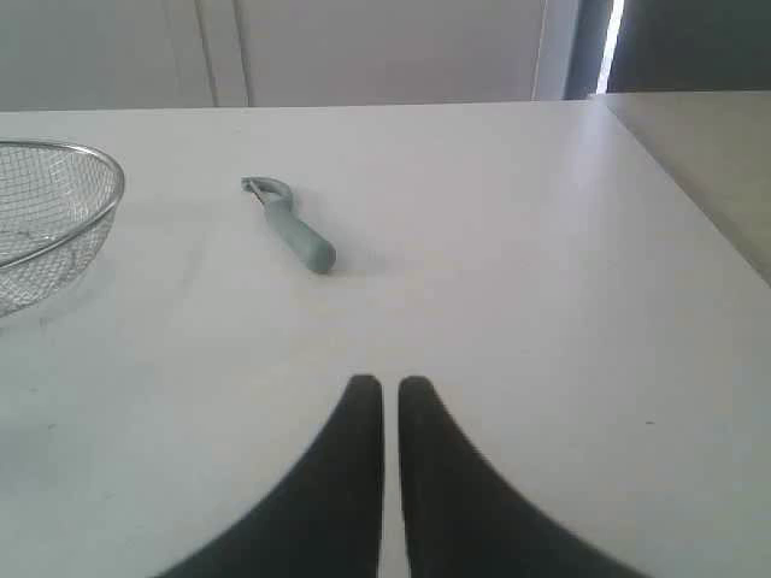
If the gripper were to line up with the teal-handled peeler, would it shift left or right? -> Left
how far do the fingers have to go forward to get to the teal-handled peeler -> 0.304 m
